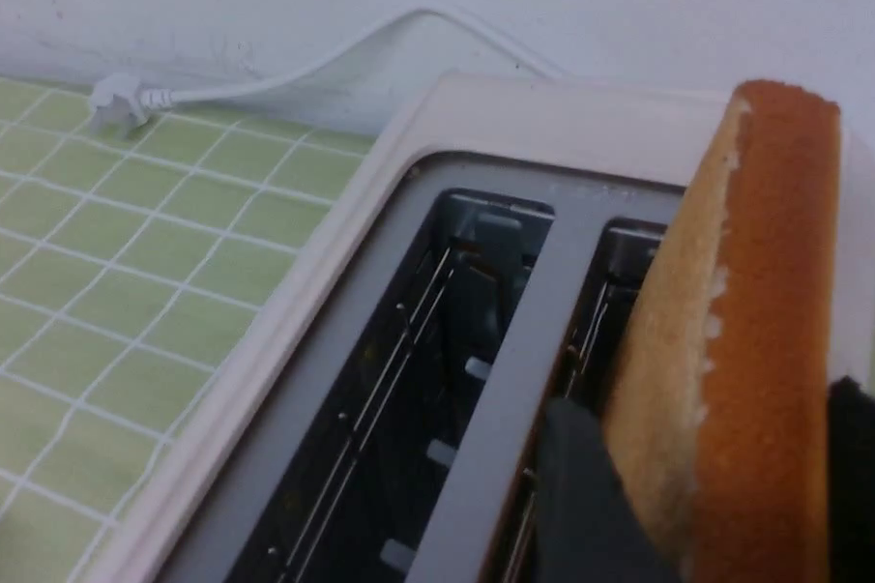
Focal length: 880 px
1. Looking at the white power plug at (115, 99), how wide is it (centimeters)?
3.4 cm
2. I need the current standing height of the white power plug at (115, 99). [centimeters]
2.3 cm
